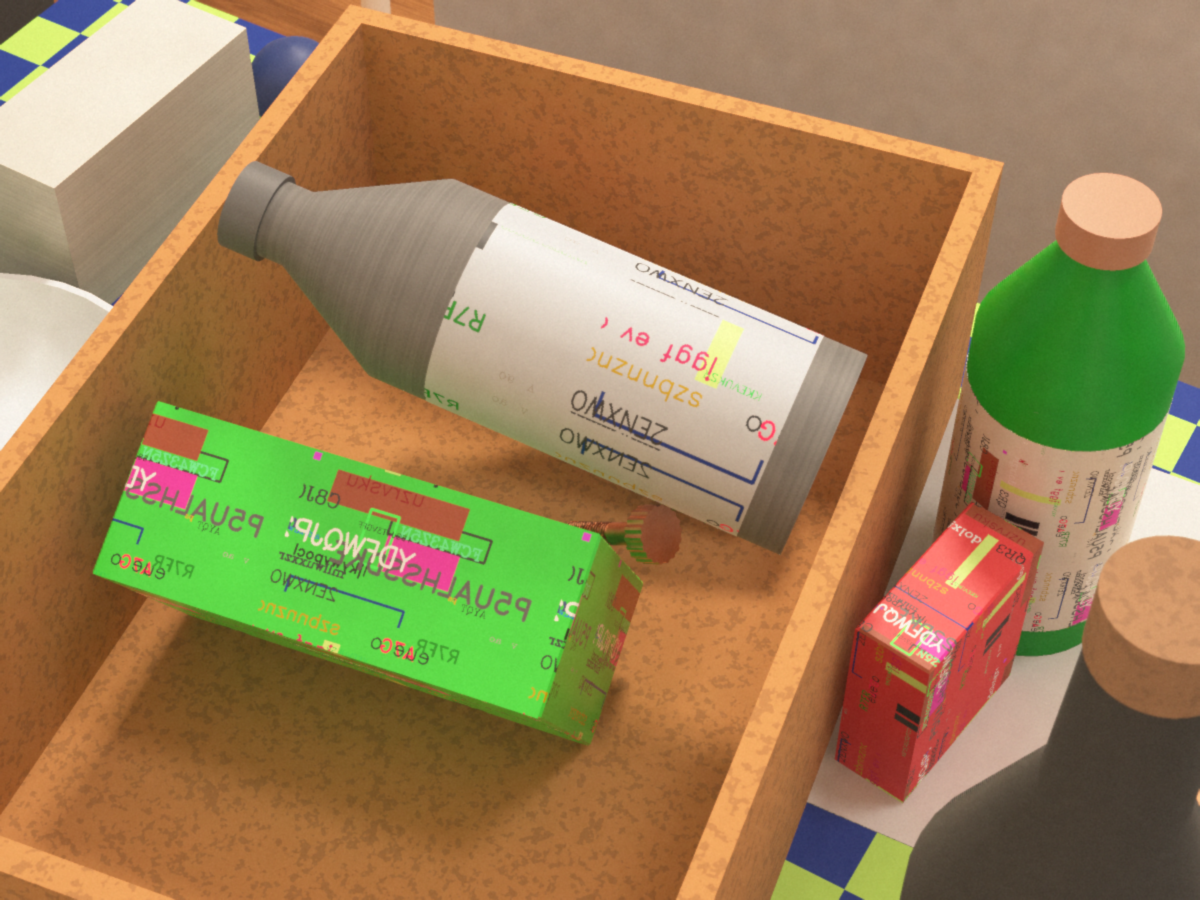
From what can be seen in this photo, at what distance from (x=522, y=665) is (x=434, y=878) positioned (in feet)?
0.297

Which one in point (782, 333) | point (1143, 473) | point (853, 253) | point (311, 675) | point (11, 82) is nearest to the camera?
point (782, 333)

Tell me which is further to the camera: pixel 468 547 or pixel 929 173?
pixel 929 173

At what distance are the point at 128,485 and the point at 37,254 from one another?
0.669ft

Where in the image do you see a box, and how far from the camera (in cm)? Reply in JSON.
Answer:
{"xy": [373, 571], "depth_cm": 65.1}

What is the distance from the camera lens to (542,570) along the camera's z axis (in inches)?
25.24

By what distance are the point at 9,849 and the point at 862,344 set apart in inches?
15.85

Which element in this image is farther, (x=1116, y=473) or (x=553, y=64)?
(x=553, y=64)

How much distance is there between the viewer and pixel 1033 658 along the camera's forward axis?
74.1cm

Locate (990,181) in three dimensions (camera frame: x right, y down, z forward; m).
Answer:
(0.139, -0.096, 0.733)

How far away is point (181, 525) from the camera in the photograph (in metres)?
0.666

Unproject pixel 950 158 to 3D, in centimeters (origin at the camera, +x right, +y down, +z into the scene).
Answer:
(12.6, -10.5, 74.2)

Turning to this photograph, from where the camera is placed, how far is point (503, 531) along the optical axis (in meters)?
0.646

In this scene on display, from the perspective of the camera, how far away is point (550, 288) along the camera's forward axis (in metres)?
0.632

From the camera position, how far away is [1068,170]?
1170 mm

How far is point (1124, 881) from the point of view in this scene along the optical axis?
1.374 ft

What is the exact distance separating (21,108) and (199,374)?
0.166 m

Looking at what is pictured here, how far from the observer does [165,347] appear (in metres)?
0.713
